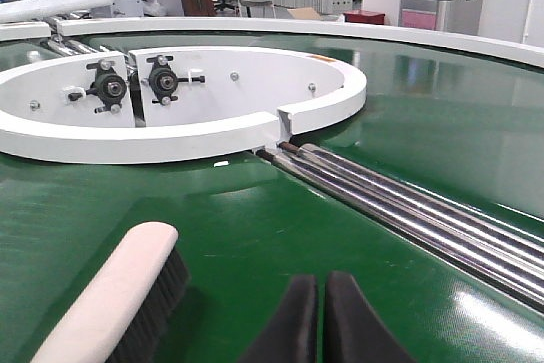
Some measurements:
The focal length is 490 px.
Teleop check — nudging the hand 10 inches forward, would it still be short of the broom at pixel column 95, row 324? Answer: Nope.
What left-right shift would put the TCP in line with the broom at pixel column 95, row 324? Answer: Around 4.6 inches to the left.
